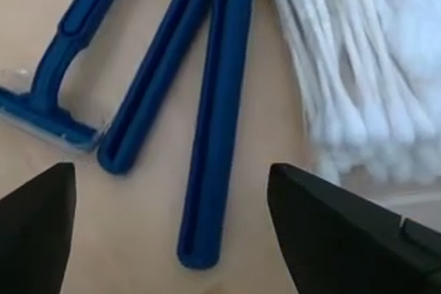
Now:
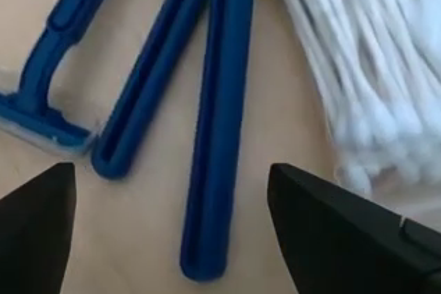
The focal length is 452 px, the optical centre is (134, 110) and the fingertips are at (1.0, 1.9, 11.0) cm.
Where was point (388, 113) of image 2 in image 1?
[360, 116]
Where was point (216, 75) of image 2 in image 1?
[215, 79]
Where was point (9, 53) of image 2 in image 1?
[22, 56]
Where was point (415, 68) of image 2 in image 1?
[388, 76]
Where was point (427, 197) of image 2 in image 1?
[394, 193]
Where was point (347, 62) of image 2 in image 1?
[326, 66]
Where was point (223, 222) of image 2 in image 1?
[218, 215]
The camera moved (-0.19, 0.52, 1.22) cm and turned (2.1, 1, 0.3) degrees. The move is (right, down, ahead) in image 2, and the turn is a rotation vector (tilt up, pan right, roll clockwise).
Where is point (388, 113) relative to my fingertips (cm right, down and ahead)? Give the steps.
Match in image 1: (360, 116)
Lens distortion: small
Without the rotation = (360, 116) rotated by (-2.1, -1, -0.3) degrees = (351, 131)
Disparity in x = 351 - 388 = -37 px
Pixels from centre = 351 - 134 = 217 px
Depth = (focal length * move right - pixels from centre * move ahead) / disparity = (452 * (-0.19) - 217 * 1.22) / (-37) = (-85.88 - 264.74) / (-37) = -350.62 / (-37) = 9.5 cm
Right of the camera = (x - centre x) * depth / focal length = (388 - 134) * 9.5 / 452 = 5.3 cm
Down from the camera = (y - centre y) * depth / focal length = (113 - 110) * 9.5 / 452 = 0.1 cm
Offset = (right, down, depth) - fingertips = (5.3, 0.1, 9.5) - (1.0, 1.9, 11.0) = (4.3, -1.8, -1.5) cm
Would closing now pinch that exact spot? no
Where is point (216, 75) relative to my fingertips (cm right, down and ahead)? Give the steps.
Match in image 1: (215, 79)
Lens distortion: small
Without the rotation = (215, 79) rotated by (-2.1, -1, -0.3) degrees = (207, 95)
Disparity in y = 95 - 75 = 20 px
Pixels from centre = 95 - 110 = -15 px
Depth = (focal length * move down - pixels from centre * move ahead) / disparity = (452 * 0.52 - (-15) * 1.22) / 20 = (235.04 - (-18.3)) / 20 = 253.34 / 20 = 12.7 cm
Right of the camera = (x - centre x) * depth / focal length = (216 - 134) * 12.7 / 452 = 2.3 cm
Down from the camera = (y - centre y) * depth / focal length = (75 - 110) * 12.7 / 452 = -1.0 cm
Offset = (right, down, depth) - fingertips = (2.3, -1.0, 12.7) - (1.0, 1.9, 11.0) = (1.3, -2.9, 1.7) cm
Would closing now pinch that exact spot? no
